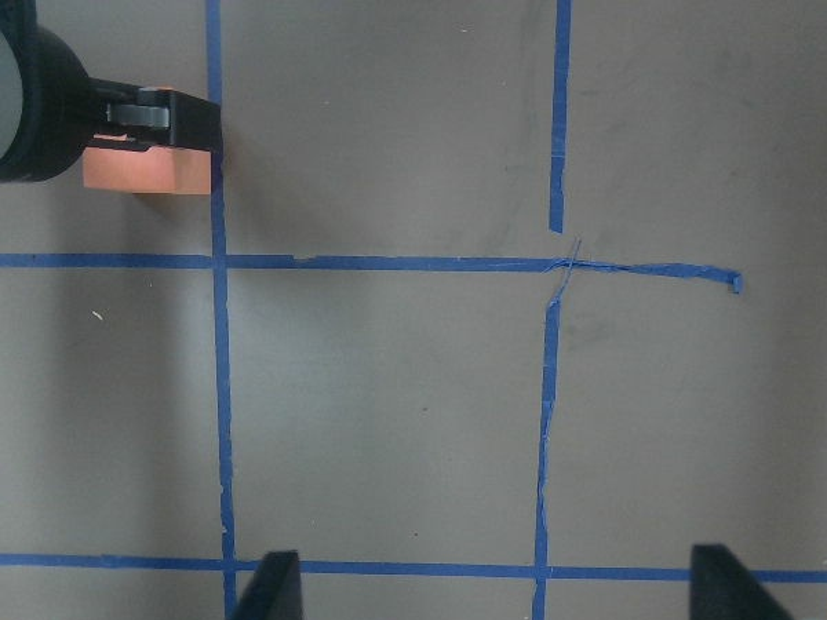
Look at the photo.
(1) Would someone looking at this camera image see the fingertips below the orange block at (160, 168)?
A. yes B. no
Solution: A.
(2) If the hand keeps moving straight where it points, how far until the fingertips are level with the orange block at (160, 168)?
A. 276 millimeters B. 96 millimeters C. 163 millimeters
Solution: A.
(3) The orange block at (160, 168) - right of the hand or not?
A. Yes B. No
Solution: B.
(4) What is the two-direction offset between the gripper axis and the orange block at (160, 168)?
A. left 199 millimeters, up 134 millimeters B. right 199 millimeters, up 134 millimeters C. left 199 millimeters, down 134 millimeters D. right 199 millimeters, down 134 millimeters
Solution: A.
